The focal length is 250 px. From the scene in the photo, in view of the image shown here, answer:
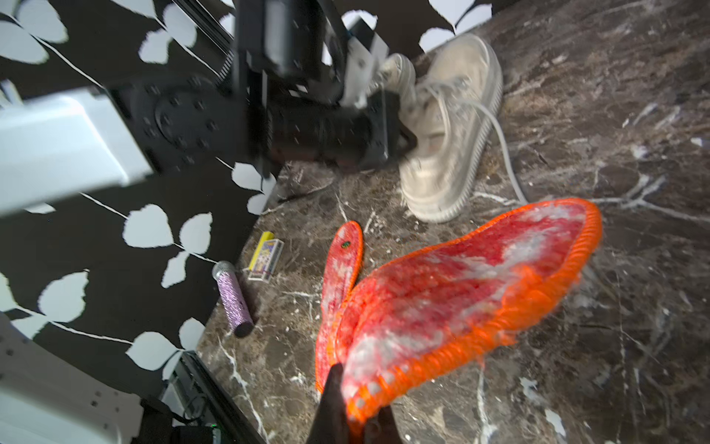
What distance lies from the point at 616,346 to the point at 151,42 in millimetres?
907

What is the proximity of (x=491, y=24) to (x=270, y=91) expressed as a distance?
1.482 feet

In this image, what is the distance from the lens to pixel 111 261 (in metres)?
0.515

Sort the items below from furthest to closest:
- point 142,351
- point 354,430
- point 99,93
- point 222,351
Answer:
point 142,351
point 222,351
point 99,93
point 354,430

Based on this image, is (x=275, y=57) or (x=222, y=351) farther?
(x=222, y=351)

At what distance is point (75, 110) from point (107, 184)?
43 mm

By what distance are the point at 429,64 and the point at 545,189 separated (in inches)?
14.54

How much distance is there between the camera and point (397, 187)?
0.396 metres

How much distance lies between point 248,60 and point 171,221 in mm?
550

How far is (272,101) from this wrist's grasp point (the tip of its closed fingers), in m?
0.190

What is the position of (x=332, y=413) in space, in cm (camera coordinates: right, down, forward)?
(-0.5, 4.7, 6.8)

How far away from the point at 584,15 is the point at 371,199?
13.99 inches

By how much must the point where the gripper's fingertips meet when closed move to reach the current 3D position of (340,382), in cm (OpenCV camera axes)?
(-0.4, -0.5, -1.6)

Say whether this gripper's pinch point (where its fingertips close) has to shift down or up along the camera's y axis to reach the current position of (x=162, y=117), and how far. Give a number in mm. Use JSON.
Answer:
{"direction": "up", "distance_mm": 117}

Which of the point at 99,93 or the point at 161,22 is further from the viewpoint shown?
the point at 161,22

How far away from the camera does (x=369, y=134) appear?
0.256 meters

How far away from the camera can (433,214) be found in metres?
0.315

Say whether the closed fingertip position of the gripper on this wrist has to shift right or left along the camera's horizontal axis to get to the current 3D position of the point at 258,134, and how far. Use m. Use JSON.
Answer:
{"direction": "left", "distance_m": 0.076}

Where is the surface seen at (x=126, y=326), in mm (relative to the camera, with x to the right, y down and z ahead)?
(-481, 195, 530)

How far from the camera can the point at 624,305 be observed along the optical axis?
0.185 metres

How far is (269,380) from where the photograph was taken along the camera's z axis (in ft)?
1.272

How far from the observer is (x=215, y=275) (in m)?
0.585

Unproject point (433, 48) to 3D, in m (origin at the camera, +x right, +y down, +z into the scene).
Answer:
(0.173, -0.351, 0.521)

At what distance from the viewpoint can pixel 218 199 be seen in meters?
0.665

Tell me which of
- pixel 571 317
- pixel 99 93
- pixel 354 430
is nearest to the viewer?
pixel 354 430

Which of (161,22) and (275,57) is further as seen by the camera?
(161,22)

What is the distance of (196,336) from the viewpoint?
62.4 centimetres
